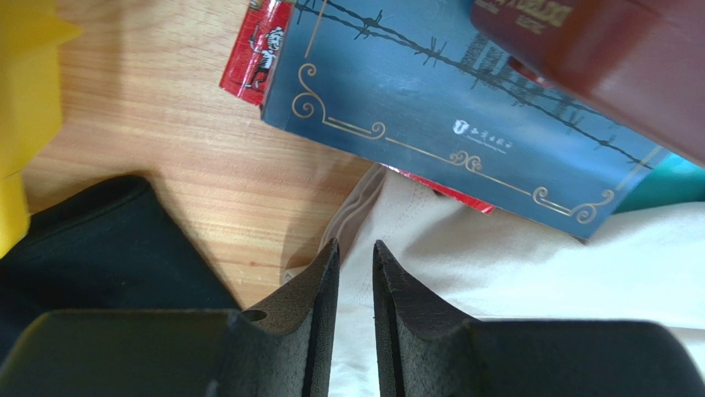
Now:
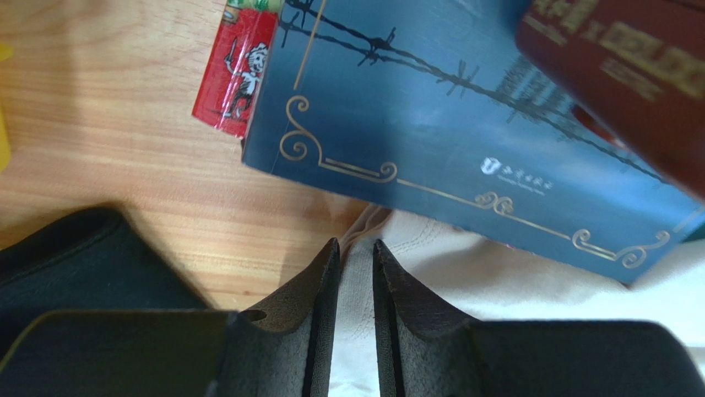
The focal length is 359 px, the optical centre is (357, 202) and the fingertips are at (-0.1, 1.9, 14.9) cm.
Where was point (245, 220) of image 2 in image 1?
[255, 190]
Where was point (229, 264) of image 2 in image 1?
[238, 233]
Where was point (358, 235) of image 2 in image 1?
[353, 209]
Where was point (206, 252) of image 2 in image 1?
[219, 221]
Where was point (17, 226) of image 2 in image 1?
[55, 192]
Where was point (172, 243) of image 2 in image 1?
[189, 212]
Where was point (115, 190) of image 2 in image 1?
[144, 159]
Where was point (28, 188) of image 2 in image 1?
[70, 156]
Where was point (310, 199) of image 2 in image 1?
[311, 170]
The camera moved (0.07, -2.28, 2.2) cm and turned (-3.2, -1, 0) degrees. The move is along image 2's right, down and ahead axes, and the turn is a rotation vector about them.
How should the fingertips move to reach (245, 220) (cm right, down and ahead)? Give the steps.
Same point in image 1: (255, 190)
Lens distortion: small
With the camera's turn undone = (255, 190) rotated by (3.2, 1, 0) degrees = (261, 170)
Shift in y = 170 − 220 = -50 px
Pixels from centre = 170 − 202 = -32 px
Depth = (focal length × move down − pixels from centre × move ahead) ÷ shift = (359 × (-2.28) − (-32) × 2.2) ÷ (-50) = (-818.52 − (-70.4)) ÷ (-50) = -748.12 ÷ (-50) = 15.0 cm
Right of the camera = (x − centre x) × depth ÷ focal length = (245 − 357) × 15.0 ÷ 359 = -4.7 cm
Down from the camera = (y − centre y) × depth ÷ focal length = (220 − 202) × 15.0 ÷ 359 = 0.8 cm
From the fingertips = (right, down, depth) − fingertips = (-4.7, 0.8, 15.0) − (-0.1, 1.9, 14.9) = (-4.6, -1.1, 0.1) cm
If I closed now, would that point be between the fingertips? maybe
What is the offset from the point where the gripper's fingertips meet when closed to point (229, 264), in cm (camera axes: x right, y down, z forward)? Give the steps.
Same point in image 1: (238, 233)
Lens distortion: small
With the camera's turn undone = (238, 233) rotated by (3.2, 1, 0) degrees = (245, 213)
Shift in y = 213 − 264 = -51 px
Pixels from centre = 213 − 202 = 11 px
Depth = (focal length × move down − pixels from centre × move ahead) ÷ shift = (359 × (-2.28) − 11 × 2.2) ÷ (-51) = (-818.52 − 24.2) ÷ (-51) = -842.72 ÷ (-51) = 16.5 cm
Right of the camera = (x − centre x) × depth ÷ focal length = (229 − 357) × 16.5 ÷ 359 = -5.9 cm
Down from the camera = (y − centre y) × depth ÷ focal length = (264 − 202) × 16.5 ÷ 359 = 2.8 cm
From the fingertips = (right, down, depth) − fingertips = (-5.9, 2.8, 16.5) − (-0.1, 1.9, 14.9) = (-5.8, 0.9, 1.6) cm
If I closed now, would that point be between the fingertips? no
